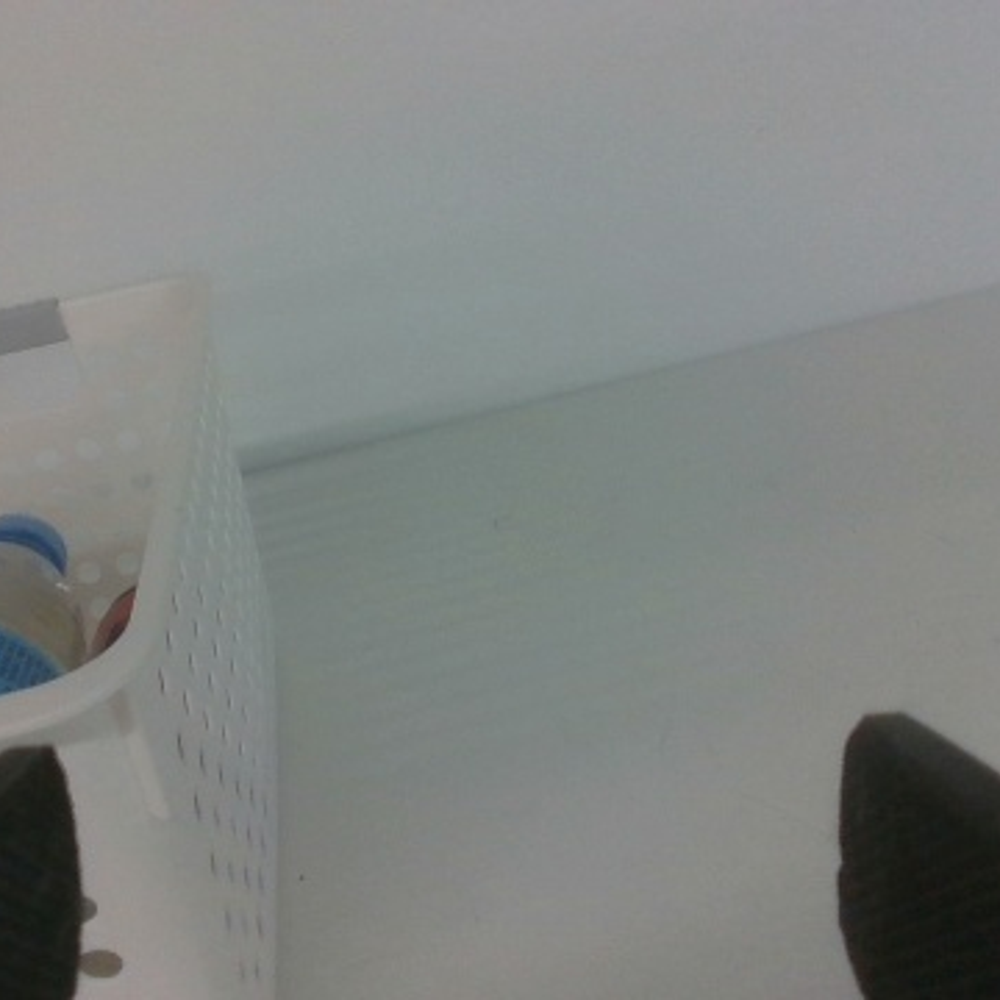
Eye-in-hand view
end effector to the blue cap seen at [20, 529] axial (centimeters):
32.9
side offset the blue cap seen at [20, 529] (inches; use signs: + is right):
-6.1
